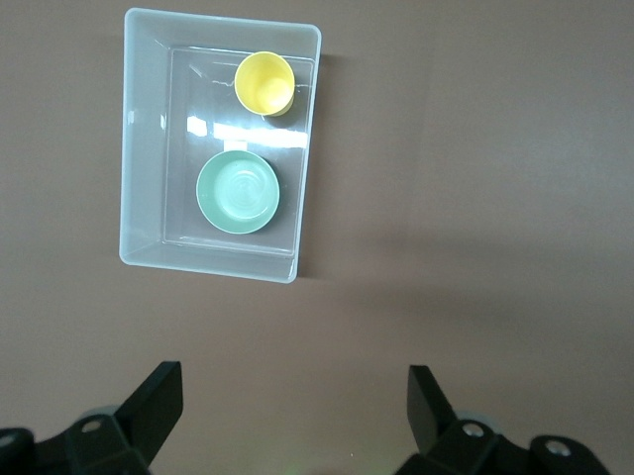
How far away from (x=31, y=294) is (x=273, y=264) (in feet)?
1.387

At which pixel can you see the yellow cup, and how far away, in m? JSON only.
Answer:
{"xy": [264, 83], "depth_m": 0.560}

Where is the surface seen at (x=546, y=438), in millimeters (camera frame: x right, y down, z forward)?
(60, 53, 101)

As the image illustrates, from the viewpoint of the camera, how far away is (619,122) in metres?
0.552

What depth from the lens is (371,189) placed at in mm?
584

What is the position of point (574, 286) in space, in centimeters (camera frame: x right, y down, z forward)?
(39.6, 7.0, 59.4)

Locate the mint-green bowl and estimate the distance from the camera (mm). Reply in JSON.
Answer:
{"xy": [239, 193], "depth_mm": 593}

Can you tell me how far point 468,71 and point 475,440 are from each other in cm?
56.6

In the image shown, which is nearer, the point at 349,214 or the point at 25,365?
the point at 349,214

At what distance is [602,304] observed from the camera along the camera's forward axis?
0.596 meters

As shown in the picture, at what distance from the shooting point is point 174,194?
1.965ft

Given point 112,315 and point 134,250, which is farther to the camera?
point 112,315

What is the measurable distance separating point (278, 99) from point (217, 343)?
1.320 feet

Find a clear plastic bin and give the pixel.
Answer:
(140, 148)

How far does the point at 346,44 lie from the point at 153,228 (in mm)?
398

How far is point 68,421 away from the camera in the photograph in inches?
26.51

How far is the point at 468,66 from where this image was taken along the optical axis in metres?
0.548

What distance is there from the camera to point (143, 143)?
1.743 ft

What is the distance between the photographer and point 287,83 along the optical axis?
55.6 cm

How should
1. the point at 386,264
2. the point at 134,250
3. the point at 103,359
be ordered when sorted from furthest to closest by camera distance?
the point at 103,359, the point at 386,264, the point at 134,250
